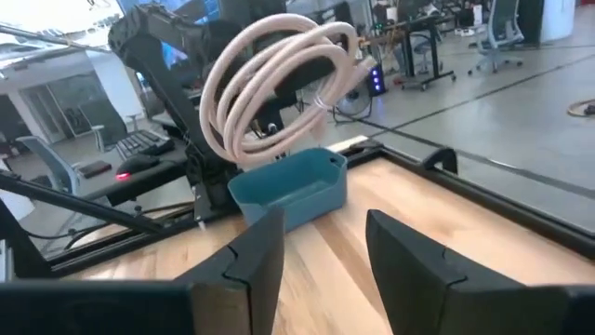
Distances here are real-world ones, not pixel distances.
The spot at (456, 124) and the spot at (20, 88) sit about 517.1 centimeters from each other.
Along the camera's viewing axis, the spot at (457, 222) is 42.0 centimeters out.
The estimated depth of the spot at (20, 88) from the camera is 370.1 centimeters.
In camera coordinates, the spot at (384, 191) has a depth of 54.9 centimeters.
